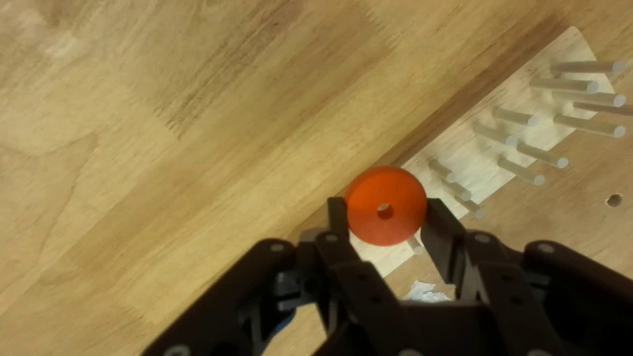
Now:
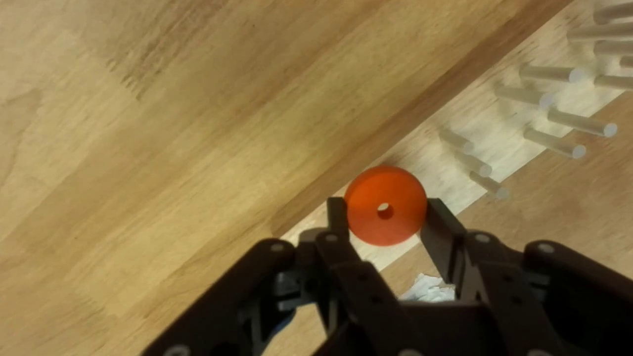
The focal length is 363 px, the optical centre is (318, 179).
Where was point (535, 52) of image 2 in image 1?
[504, 98]
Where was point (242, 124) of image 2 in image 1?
[265, 157]
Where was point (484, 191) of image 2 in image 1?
[467, 210]
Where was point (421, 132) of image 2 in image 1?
[414, 162]
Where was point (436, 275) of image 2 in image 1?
[431, 280]
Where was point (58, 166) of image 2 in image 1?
[109, 195]
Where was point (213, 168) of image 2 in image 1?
[240, 194]
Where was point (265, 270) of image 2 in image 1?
on the gripper
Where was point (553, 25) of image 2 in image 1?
[518, 76]
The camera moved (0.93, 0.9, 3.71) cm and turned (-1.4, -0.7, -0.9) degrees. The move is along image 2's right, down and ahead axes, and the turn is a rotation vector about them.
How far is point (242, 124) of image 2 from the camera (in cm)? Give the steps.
Same point in image 1: (265, 157)
Lens distortion: small
With the camera's turn undone = (265, 157) rotated by (1.4, 0.7, 0.9) degrees = (270, 147)
Parallax in x = 270 - 242 = 28 px
Pixels from centre = 270 - 318 = -48 px
Depth = (focal length × move right - pixels from centre × move ahead) / parallax = (363 × 0.93 - (-48) × 3.71) / 28 = (337.59 - (-178.08)) / 28 = 515.67 / 28 = 18.4 cm
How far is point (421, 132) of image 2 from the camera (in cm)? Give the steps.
Same point in image 1: (414, 162)
Lens distortion: small
With the camera's turn undone = (414, 162) rotated by (1.4, 0.7, 0.9) degrees = (419, 155)
Parallax in y = 155 - 132 = 23 px
Pixels from centre = 155 - 179 = -24 px
Depth = (focal length × move down - pixels from centre × move ahead) / parallax = (363 × 0.9 - (-24) × 3.71) / 23 = (326.7 - (-89.04)) / 23 = 415.74 / 23 = 18.1 cm
